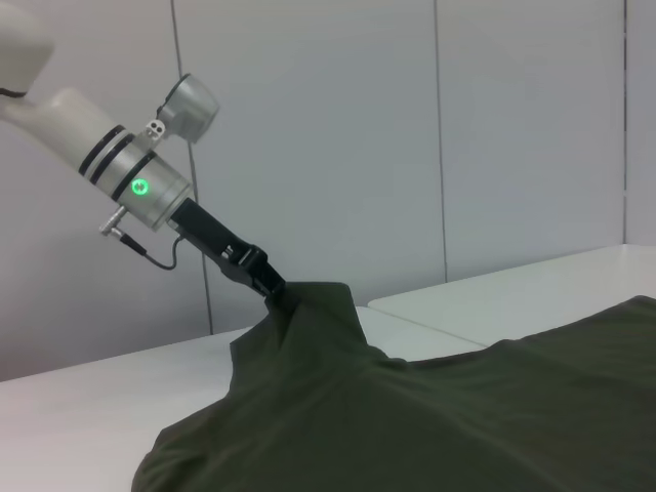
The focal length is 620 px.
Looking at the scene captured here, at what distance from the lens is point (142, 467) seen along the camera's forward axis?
445 mm

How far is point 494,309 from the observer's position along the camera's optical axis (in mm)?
827

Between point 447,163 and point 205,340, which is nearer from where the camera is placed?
point 205,340

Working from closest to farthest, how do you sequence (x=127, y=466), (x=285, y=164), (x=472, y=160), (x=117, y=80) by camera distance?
(x=127, y=466), (x=117, y=80), (x=285, y=164), (x=472, y=160)

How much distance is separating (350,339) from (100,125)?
0.31 meters

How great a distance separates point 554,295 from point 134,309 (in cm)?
57.1

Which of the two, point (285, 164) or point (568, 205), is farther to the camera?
point (568, 205)

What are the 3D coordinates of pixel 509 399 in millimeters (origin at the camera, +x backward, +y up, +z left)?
(-536, -130, -151)

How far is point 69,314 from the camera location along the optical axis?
0.78 meters

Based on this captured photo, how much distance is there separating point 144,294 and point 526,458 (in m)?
0.54

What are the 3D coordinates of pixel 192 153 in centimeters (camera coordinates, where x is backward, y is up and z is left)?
(-81.8, 12.4, 18.7)

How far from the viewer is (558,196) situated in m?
1.11

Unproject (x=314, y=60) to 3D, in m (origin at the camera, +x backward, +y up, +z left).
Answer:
(-0.875, 0.262, 0.028)

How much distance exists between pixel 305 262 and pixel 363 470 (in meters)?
0.51

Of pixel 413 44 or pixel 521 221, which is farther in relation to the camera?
pixel 521 221

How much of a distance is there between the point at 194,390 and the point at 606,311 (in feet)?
1.66

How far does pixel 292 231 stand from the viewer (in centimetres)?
89.5

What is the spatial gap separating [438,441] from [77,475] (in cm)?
27.0

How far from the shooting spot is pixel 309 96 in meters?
0.88

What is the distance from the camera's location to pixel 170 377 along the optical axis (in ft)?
2.19

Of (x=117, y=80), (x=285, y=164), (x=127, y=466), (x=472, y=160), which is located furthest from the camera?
(x=472, y=160)

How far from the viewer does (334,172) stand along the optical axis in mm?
913

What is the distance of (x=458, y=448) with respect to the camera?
0.44 m
